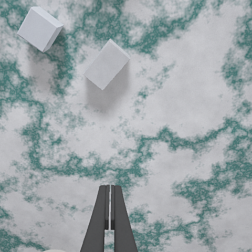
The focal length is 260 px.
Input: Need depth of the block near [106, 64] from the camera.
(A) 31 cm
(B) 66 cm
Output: (A)
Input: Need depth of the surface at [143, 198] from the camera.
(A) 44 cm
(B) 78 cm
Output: (A)
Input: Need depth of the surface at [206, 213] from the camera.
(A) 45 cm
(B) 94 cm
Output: (A)
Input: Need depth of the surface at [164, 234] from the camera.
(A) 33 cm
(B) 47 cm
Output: (B)
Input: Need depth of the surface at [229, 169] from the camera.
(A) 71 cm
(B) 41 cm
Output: (B)
